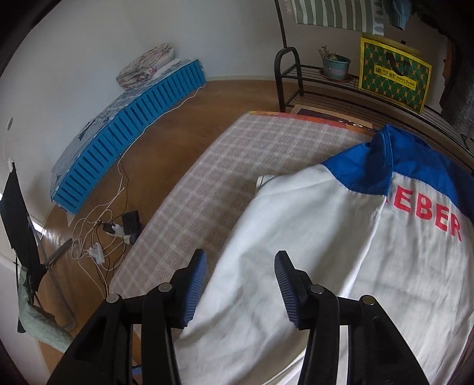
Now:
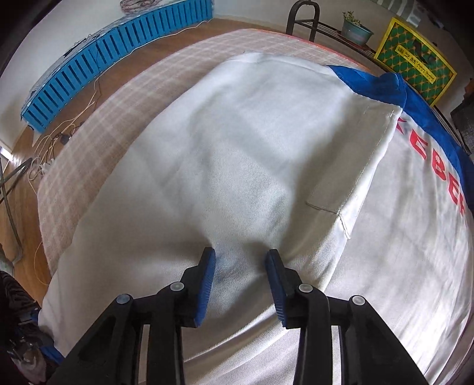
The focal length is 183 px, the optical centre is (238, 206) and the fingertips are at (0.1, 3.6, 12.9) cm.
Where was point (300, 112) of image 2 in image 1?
[308, 239]
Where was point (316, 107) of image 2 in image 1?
[318, 229]
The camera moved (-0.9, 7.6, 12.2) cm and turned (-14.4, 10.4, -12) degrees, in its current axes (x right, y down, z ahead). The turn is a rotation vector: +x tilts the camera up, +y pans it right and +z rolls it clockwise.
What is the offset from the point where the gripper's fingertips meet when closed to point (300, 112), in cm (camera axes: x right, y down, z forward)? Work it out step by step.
In image 1: (308, 239)
Lens distortion: too large to triangulate
Depth ≈ 15.4 cm
Right of the camera ≈ 6.0 cm
Down from the camera ≈ -9.1 cm
From the fingertips = (right, down, depth) − fingertips = (6.0, -9.1, 15.4) − (0.1, 3.6, 12.9) = (5.9, -12.7, 2.5) cm
Between the fingers? no
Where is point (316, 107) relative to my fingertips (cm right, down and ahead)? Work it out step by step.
In image 1: (318, 229)
Lens distortion: too large to triangulate
Depth ≈ 15.7 cm
Right of the camera ≈ 8.0 cm
Down from the camera ≈ -10.3 cm
From the fingertips = (right, down, depth) − fingertips = (8.0, -10.3, 15.7) − (0.1, 3.6, 12.9) = (7.9, -13.9, 2.8) cm
Between the fingers? no
